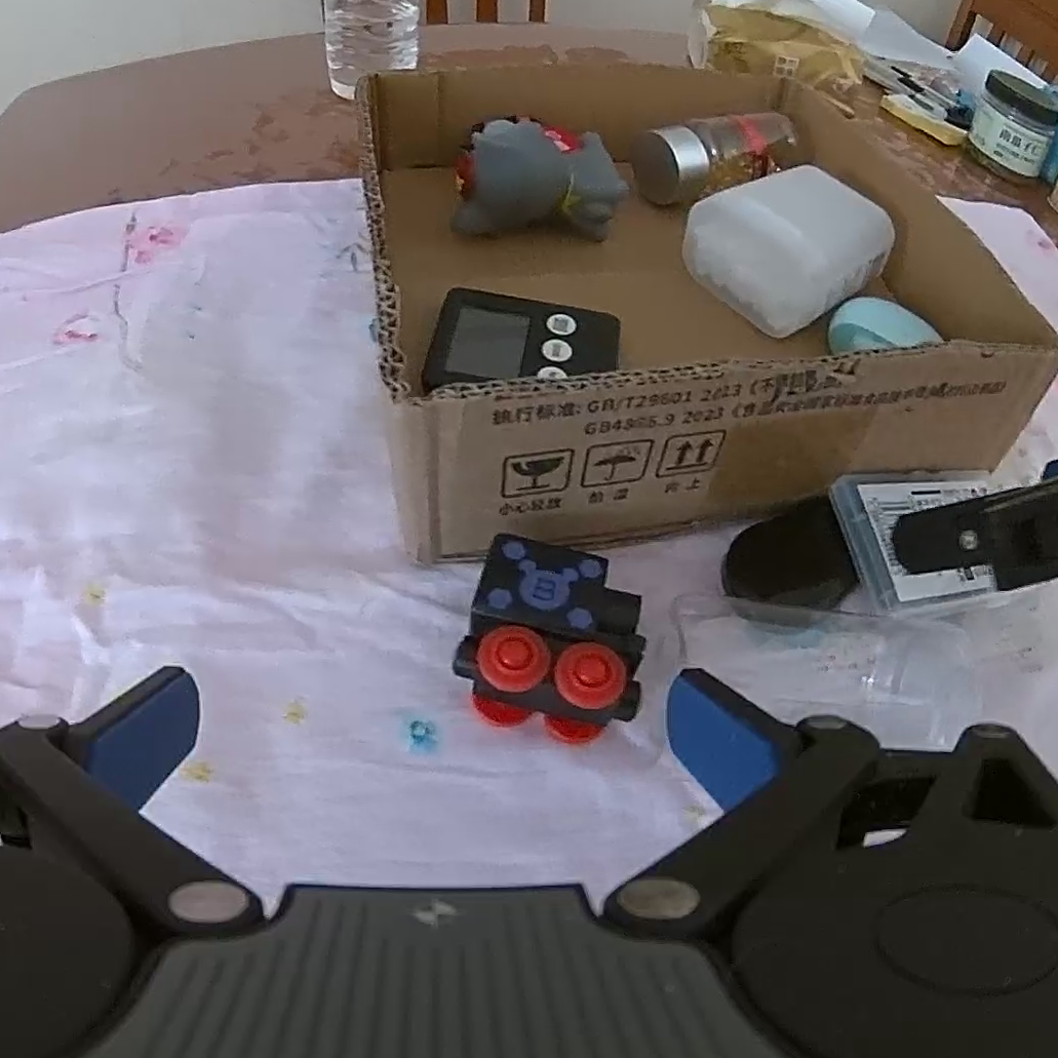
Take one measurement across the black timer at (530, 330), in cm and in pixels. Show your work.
Actual size ≈ 7.2 cm
Edges: (431, 340), (618, 322)
Size in pixels = √((618 - 431)² + (340 - 322)²) = 188 px
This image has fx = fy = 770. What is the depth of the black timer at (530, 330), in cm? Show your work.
Distance from the camera = focal length × actual size / size in pixels = 770 × 7.2 / 188 = 29.5 cm
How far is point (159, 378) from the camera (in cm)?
30.0
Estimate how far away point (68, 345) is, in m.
0.317
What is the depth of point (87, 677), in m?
0.219
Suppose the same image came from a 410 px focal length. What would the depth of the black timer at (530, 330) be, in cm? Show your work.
Distance from the camera = focal length × actual size / size in pixels = 410 × 7.2 / 188 = 15.7 cm
